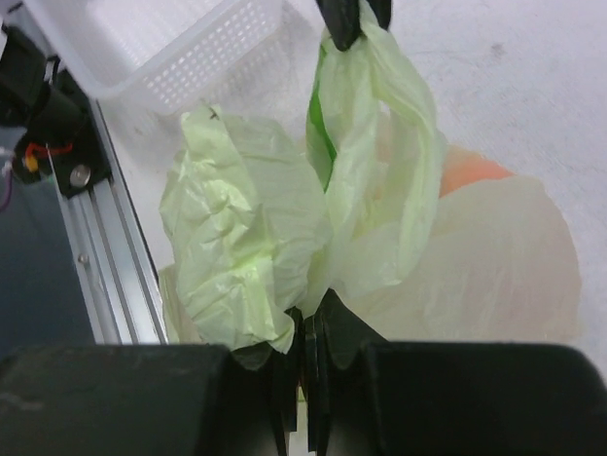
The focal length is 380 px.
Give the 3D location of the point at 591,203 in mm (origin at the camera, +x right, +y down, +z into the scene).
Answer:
(259, -22, 340)

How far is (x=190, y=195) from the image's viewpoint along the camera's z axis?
9.7 cm

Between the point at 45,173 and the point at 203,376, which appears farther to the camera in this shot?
the point at 45,173

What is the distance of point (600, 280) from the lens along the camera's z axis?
12.65 inches

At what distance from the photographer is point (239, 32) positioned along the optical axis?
435 millimetres

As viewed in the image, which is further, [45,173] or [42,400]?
[45,173]

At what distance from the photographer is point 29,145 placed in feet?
1.585

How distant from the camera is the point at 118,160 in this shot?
480 millimetres

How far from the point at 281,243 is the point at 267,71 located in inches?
16.75

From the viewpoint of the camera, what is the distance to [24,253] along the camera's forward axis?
0.471 m

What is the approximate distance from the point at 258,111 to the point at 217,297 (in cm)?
39.6

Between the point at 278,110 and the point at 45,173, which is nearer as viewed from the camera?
the point at 278,110

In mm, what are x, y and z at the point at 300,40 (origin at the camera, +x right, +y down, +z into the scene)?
(-4, -231, 470)

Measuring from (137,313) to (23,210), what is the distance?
0.231m

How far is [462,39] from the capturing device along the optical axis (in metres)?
0.418

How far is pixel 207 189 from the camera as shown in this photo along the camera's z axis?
0.308 feet

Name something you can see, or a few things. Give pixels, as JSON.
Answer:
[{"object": "bunched film", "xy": [247, 248]}, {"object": "tray", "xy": [160, 44]}]

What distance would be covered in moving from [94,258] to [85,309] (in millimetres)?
58
